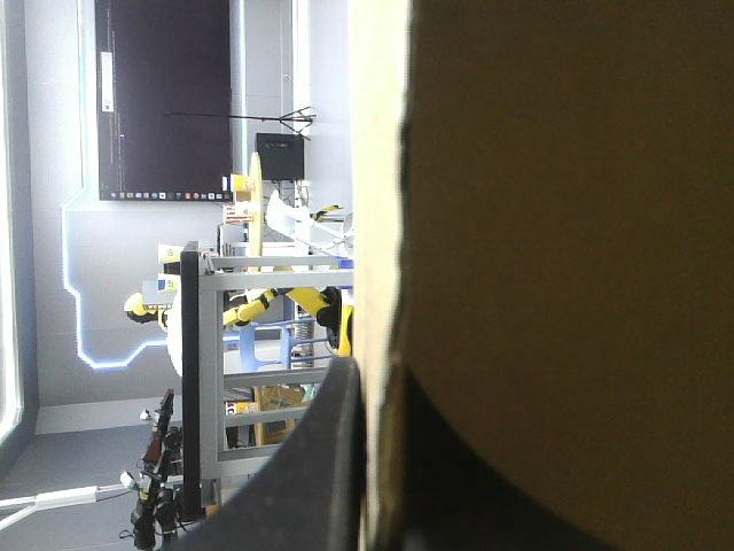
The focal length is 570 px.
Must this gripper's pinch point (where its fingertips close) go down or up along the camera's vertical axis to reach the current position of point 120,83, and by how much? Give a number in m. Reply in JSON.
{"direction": "up", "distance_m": 1.632}

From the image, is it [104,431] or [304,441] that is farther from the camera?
[104,431]

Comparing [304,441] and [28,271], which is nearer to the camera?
[304,441]

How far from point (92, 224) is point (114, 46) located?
1750 mm

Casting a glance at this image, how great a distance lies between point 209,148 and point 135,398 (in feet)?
9.171

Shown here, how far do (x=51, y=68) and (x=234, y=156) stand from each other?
185.5cm

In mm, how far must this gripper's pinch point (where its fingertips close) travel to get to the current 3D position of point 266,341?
5789

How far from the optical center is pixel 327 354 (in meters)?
5.331

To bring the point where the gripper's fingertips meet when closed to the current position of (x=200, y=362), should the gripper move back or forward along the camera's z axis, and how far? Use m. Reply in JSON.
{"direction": "forward", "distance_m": 1.690}

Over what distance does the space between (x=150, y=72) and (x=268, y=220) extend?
3603 mm

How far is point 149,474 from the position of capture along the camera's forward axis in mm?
2047

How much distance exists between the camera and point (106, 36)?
548.2 centimetres

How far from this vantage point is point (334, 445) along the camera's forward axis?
8.1 centimetres

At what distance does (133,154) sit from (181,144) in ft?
1.554

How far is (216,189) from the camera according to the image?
591.8 cm

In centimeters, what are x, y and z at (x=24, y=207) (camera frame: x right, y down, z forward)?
(-324.2, -38.6, 550.0)

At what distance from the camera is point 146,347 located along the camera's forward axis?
606.7 cm

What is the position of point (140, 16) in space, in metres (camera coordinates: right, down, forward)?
(-2.149, -2.235, 5.543)

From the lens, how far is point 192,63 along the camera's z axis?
5689 millimetres

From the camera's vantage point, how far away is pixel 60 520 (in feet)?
13.393

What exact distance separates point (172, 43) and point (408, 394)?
619.8cm

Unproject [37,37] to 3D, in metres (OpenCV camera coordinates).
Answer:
(-3.057, -1.976, 5.387)

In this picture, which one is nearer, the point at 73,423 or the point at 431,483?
the point at 431,483

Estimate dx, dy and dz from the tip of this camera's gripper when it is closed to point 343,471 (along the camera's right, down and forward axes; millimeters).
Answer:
(-4, -2, -45)

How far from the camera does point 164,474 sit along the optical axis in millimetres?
2068
